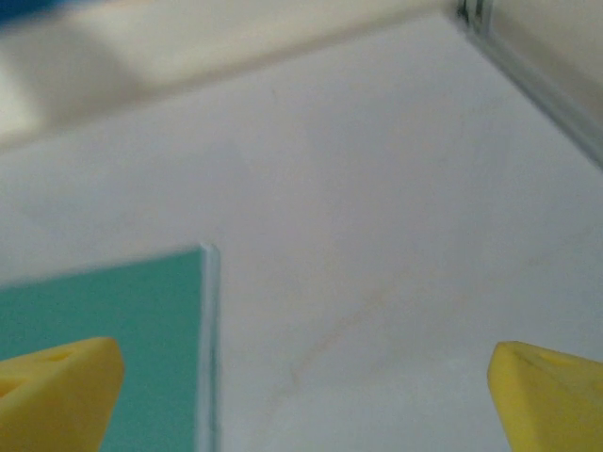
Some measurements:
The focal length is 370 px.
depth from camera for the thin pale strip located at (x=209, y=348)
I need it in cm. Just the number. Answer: 27.6
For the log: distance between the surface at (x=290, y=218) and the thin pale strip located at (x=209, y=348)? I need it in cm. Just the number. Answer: 12.9
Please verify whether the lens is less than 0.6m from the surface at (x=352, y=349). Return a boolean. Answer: true
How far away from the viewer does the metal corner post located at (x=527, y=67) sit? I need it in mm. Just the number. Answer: 404
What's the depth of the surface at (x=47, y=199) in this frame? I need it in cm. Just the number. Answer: 44.4
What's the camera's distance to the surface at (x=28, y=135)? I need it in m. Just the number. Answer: 0.554
